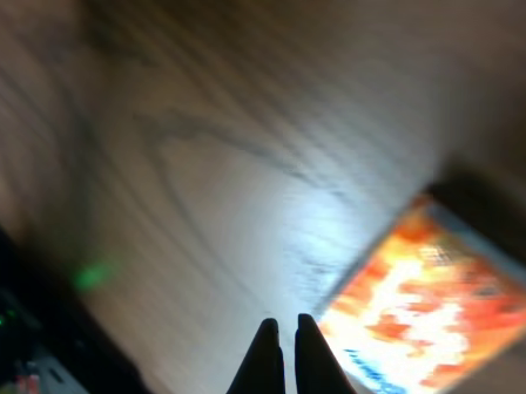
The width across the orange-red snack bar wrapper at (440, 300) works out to 5.4 centimetres.
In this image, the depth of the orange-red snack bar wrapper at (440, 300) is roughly 13.3 centimetres.
